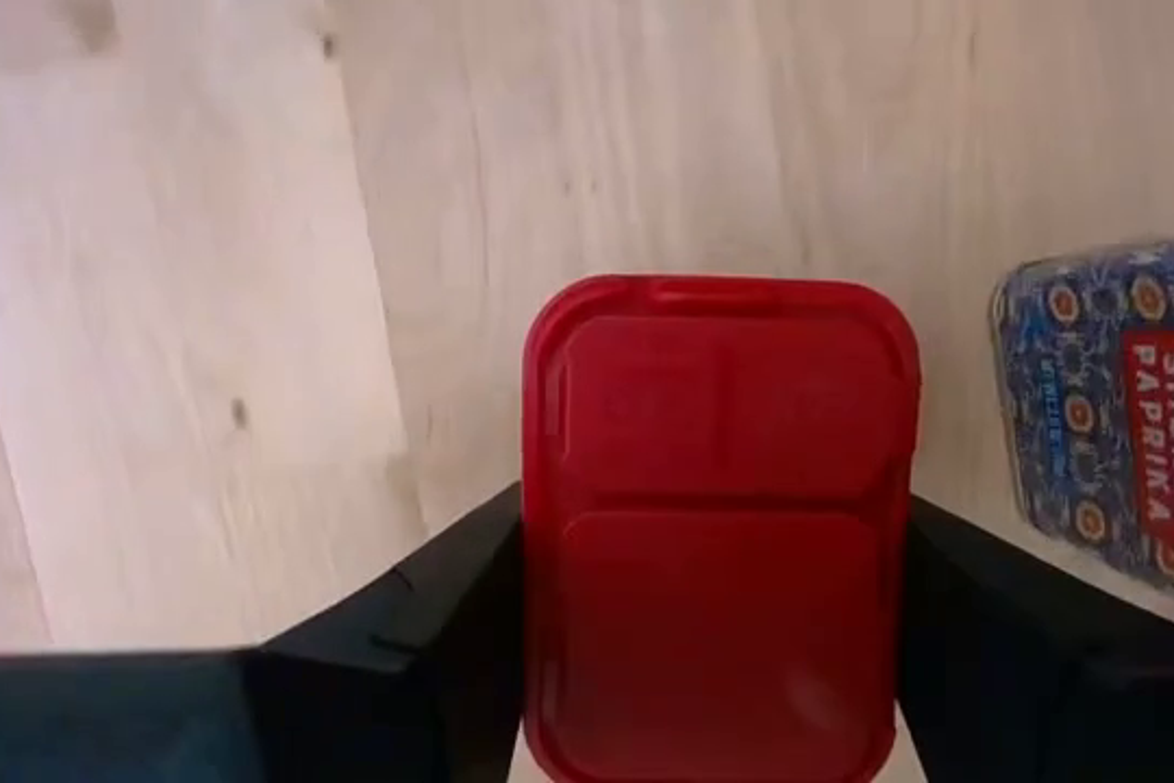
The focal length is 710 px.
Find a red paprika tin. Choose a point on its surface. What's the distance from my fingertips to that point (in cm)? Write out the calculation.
Where the fingertips would meet: pixel (703, 521), depth ≈ 11.0 cm
Red paprika tin: pixel (714, 523), depth ≈ 8.2 cm
Forward = object depth - fingertip depth = 8.2 - 11.0 = -2.8 cm
Right of the fingertips ≈ -0.1 cm
Down from the fingertips ≈ -0.5 cm
Total distance = √(forward² + right² + down²) = √((-2.8)² + (-0.1)² + (-0.5)²) = 2.8 cm
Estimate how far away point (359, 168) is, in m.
0.158
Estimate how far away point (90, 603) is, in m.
0.167
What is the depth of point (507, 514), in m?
0.092
